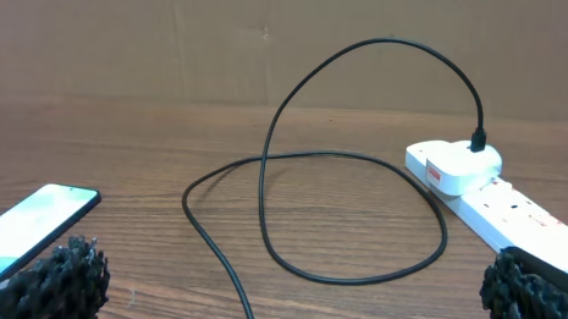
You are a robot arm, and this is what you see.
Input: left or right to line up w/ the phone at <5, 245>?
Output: The phone at <5, 245>? left.
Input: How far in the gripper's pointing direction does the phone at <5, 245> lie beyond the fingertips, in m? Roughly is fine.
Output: 0.20 m from the fingertips.
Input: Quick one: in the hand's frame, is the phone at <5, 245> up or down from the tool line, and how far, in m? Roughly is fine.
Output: The gripper should go 0.18 m down.
